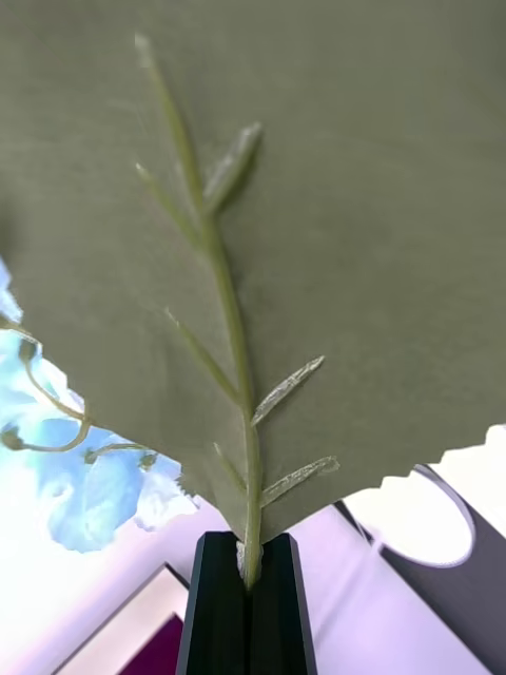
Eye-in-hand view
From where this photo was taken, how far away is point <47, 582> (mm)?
Roughly 1350 millimeters

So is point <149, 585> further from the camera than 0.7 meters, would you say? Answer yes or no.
Yes

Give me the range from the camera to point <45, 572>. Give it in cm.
Roughly 135.6 centimeters

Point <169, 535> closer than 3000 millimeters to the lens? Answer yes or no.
Yes

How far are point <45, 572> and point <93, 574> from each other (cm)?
Roughly 15.3 centimeters

